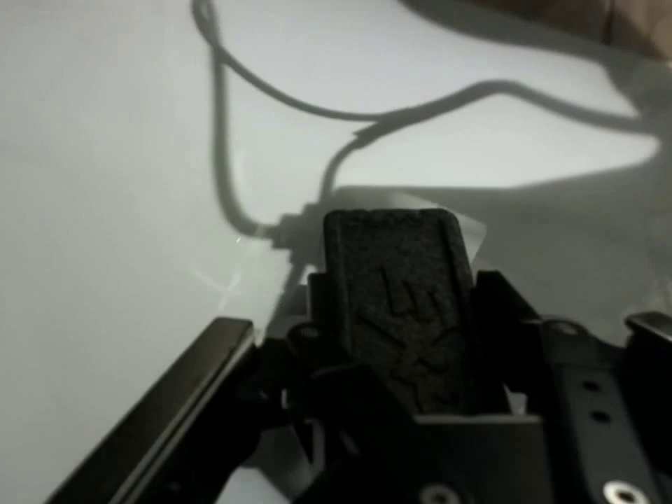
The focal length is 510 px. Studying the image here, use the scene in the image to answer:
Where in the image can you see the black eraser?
(393,245)

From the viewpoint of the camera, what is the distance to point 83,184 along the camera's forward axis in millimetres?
381

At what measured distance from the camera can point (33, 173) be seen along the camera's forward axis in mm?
384

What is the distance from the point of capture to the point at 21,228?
36.4cm

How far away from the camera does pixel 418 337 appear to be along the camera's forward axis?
0.15 meters
